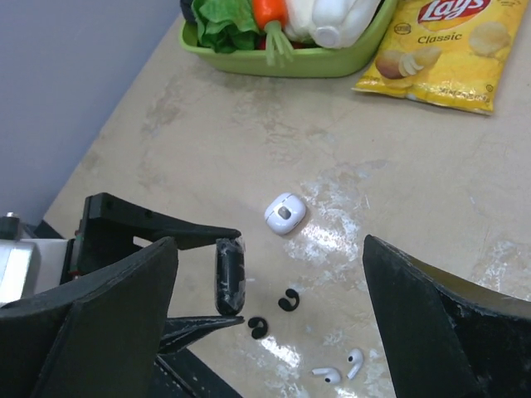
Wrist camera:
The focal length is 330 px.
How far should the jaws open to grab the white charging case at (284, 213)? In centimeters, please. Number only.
5.3
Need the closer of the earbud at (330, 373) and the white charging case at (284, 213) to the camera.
earbud
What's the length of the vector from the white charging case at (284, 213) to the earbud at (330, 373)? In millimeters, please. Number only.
190
